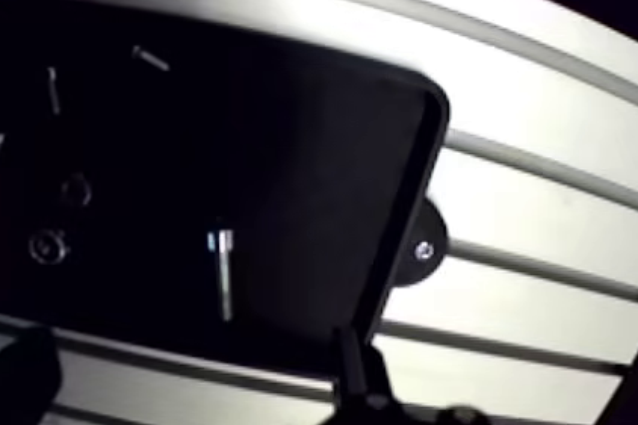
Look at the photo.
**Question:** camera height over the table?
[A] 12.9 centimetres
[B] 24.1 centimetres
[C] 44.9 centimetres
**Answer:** [B]

